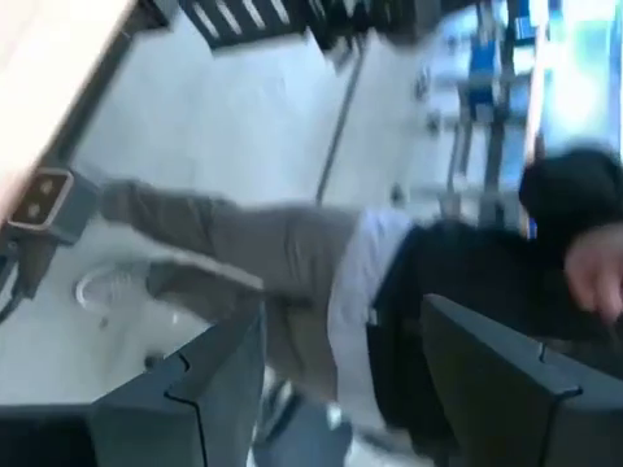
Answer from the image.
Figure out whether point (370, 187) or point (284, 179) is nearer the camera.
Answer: point (284, 179)
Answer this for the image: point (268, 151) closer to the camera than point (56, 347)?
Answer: no
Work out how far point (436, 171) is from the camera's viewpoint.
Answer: 4.36 meters
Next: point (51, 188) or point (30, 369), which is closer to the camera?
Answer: point (51, 188)
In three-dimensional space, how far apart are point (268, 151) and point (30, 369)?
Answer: 1.42 meters
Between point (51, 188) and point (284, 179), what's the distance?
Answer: 2.05 meters
